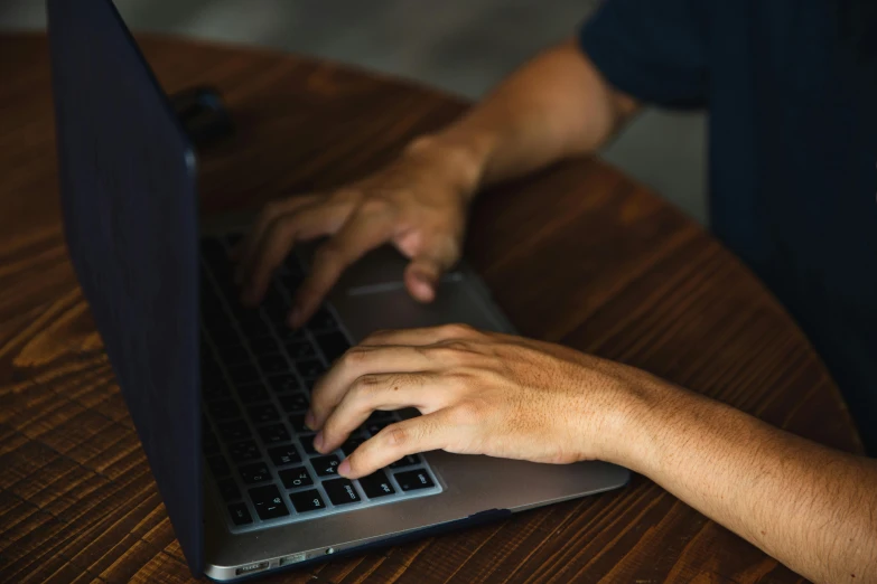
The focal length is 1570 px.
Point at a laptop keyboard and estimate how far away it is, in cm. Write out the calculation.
Location: (277, 407)
Edge pixels: (203, 239), (326, 512)
Apparent span = sqrt((326 - 203)^2 + (512 - 239)^2) = 299 px
Physical span: about 16.5 cm
Distance from the camera = focal length * physical span / apparent span = 1570 * 16.5 / 299 = 86.6 cm
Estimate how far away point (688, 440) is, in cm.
85.2
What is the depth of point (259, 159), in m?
1.10
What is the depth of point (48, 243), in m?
1.00
